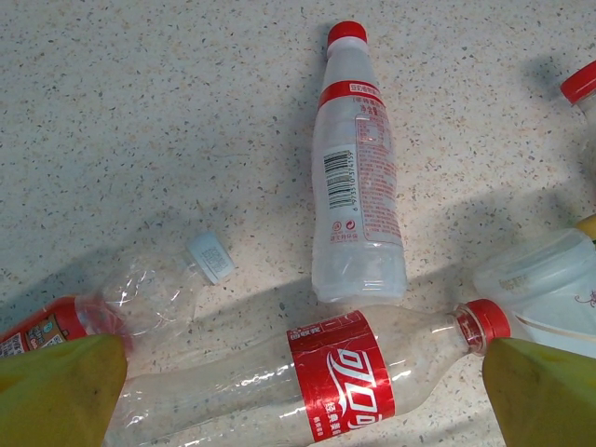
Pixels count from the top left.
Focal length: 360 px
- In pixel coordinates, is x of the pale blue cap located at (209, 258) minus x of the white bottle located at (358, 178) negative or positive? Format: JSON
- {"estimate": "negative"}
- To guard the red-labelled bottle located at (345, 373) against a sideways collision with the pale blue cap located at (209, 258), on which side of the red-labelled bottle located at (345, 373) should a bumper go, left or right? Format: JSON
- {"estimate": "left"}
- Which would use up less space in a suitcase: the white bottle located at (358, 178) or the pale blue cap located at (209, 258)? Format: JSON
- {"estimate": "the pale blue cap"}
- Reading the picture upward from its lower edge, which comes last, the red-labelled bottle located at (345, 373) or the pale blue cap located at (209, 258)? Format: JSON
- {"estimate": "the pale blue cap"}
